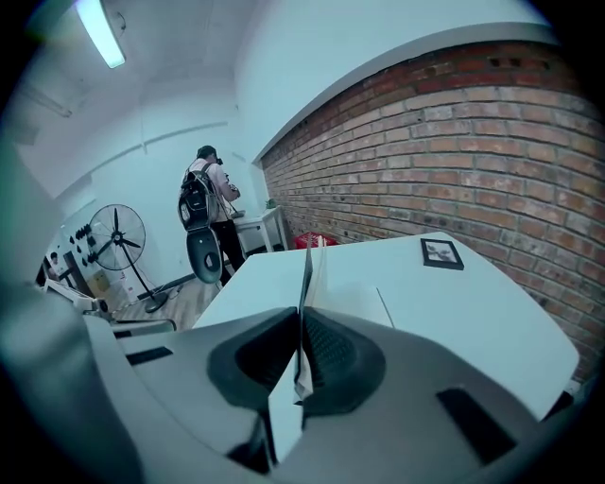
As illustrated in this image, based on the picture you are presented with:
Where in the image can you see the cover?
(307,274)

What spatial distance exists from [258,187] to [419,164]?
1982 mm

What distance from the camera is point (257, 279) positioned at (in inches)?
16.17

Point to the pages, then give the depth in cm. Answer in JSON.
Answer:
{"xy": [350, 302], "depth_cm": 27.3}

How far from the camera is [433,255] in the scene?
0.313 meters

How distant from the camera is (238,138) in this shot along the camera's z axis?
172.8cm

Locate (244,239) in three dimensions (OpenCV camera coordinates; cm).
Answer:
(-90.3, 1.9, 213.6)

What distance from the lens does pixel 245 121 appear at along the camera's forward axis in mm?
1490

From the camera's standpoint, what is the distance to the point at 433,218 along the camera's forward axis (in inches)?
17.76

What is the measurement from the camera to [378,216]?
68.6 cm

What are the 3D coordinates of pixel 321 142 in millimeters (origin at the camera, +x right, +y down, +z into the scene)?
(130, -633, 826)

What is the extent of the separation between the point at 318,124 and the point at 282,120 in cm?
28.7

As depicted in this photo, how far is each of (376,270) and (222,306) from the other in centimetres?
40.8

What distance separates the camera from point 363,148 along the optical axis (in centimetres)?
61.2

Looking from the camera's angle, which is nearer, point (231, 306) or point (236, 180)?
point (231, 306)

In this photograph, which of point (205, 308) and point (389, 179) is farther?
point (205, 308)

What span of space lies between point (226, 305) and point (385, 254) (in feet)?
1.536

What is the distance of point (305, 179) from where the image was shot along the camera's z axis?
3.707 ft

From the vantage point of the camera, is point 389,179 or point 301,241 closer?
point 389,179
